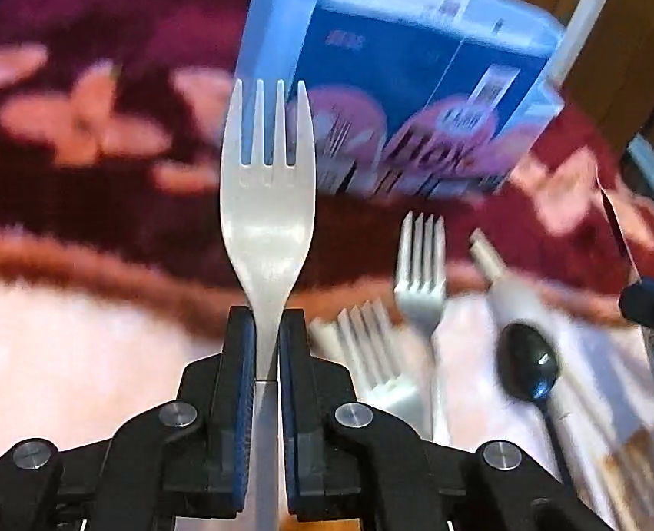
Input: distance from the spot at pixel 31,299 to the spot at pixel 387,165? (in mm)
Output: 182 mm
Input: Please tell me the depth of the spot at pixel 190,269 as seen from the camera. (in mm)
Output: 192 mm
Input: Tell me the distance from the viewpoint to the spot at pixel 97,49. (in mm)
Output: 271 mm
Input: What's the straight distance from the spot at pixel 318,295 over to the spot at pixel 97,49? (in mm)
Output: 230 mm
